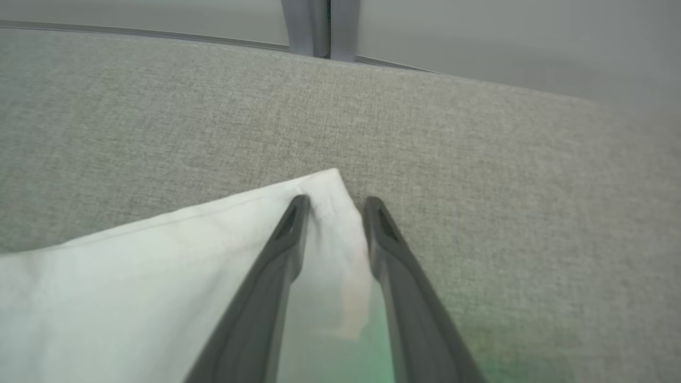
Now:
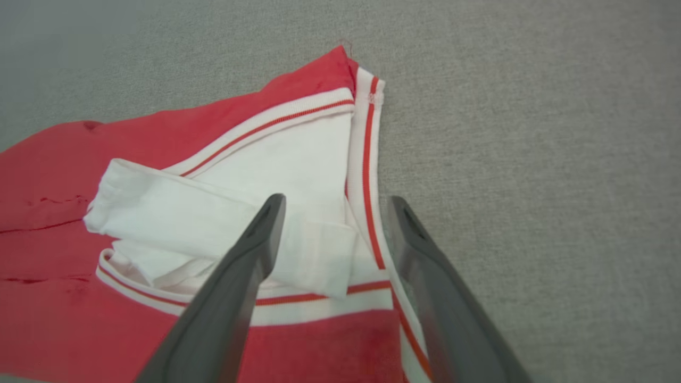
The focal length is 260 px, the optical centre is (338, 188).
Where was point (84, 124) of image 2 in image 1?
out of view
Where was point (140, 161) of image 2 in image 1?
out of view
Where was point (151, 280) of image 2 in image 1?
out of view
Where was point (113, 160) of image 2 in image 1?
out of view
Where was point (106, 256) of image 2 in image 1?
out of view
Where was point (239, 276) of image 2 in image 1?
on the gripper
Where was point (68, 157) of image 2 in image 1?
out of view
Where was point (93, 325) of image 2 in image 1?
out of view
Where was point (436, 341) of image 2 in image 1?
on the gripper
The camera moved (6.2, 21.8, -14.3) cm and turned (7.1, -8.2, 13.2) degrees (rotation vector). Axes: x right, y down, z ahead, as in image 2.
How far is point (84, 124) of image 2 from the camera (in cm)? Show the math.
In image 1: out of view, so can't triangulate
Estimated depth ~ 17.8 cm
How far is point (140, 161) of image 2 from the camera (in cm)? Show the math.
In image 1: out of view, so can't triangulate
Estimated depth ~ 16.1 cm
